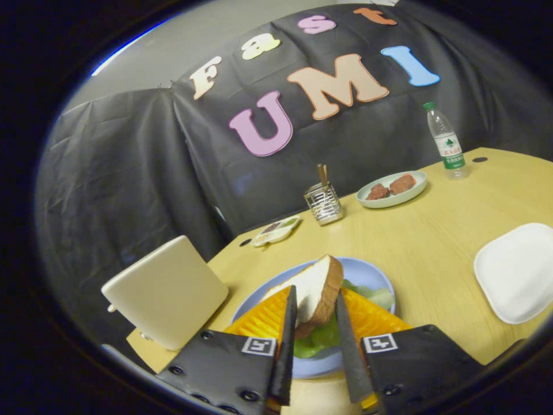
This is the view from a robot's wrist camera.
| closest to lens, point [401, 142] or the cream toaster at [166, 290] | the cream toaster at [166, 290] |
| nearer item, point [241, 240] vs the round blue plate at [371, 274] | the round blue plate at [371, 274] |
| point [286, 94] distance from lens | 76.0cm |
